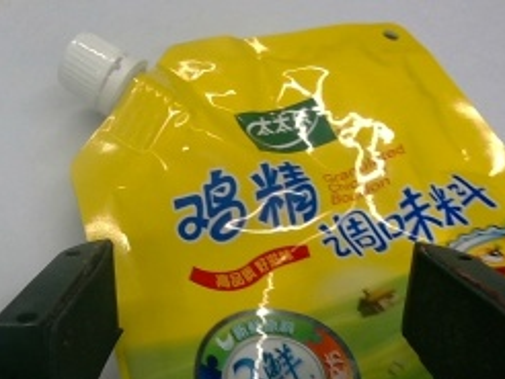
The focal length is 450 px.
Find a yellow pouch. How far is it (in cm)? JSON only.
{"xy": [294, 152], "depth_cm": 15.1}
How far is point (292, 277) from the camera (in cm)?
13.1
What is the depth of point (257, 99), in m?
0.16
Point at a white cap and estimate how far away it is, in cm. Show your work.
Location: (97, 70)
Edge pixels: (69, 47), (125, 89)
Apparent size = sqrt((125 - 69)^2 + (89 - 47)^2) = 70 px
True size: about 2.2 cm
Depth = focal length * true size / apparent size = 450 * 2.2 / 70 = 14.1 cm
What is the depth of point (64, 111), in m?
0.16
